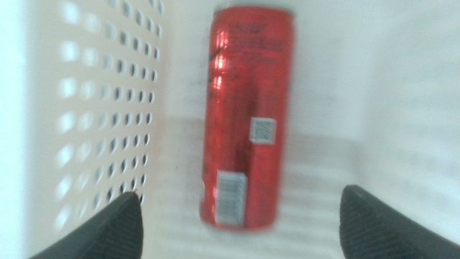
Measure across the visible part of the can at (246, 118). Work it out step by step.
Actual span ~ 5.1 cm
Edges: (206, 115), (284, 121)
Span in pixels = sqrt((284 - 206)**2 + (121 - 115)**2) = 78 px
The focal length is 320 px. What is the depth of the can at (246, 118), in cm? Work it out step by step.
Depth = focal length * actual span / span in pixels = 320 * 5.1 / 78 = 20.9 cm
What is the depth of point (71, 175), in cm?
16.1
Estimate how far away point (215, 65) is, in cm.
20.7
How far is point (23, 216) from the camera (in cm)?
13.7
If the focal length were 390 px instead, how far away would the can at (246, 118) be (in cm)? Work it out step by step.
Depth = focal length * actual span / span in pixels = 390 * 5.1 / 78 = 25.5 cm
